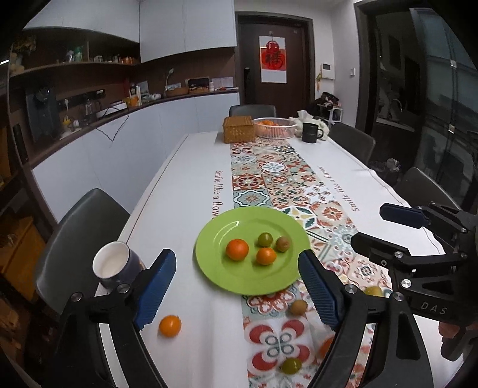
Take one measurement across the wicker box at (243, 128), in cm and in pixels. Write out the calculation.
True size ≈ 15.5 cm
Edge pixels: (223, 130), (255, 128)
Size in the image = √((255 - 223)² + (130 - 128)²) = 32 px
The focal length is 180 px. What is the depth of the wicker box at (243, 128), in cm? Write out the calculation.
Distance from the camera = focal length × true size / size in the image = 180 × 15.5 / 32 = 87.2 cm
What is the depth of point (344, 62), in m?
1.385
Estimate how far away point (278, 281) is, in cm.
27.3
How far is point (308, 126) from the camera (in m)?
0.836
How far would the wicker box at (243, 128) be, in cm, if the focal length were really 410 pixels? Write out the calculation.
Distance from the camera = focal length × true size / size in the image = 410 × 15.5 / 32 = 198.6 cm
